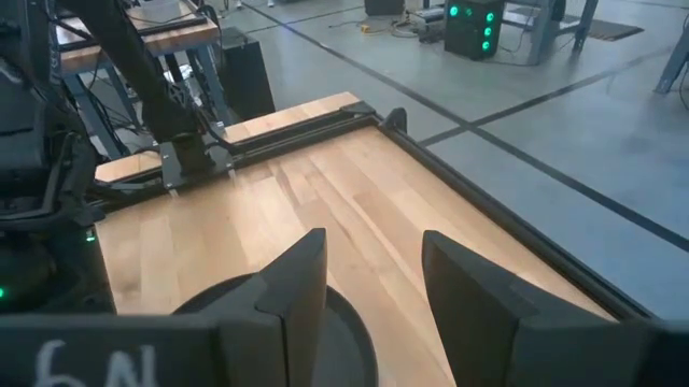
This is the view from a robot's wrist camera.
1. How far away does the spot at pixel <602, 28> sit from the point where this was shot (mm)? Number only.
3475
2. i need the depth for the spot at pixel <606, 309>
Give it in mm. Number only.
385
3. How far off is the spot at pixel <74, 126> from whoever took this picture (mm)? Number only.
256
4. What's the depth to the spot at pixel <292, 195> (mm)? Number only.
601
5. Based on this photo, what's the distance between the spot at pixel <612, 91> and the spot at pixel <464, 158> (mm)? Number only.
1423
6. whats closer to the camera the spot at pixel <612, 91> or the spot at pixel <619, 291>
spot at pixel <619, 291>
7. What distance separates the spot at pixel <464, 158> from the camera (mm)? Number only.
2108
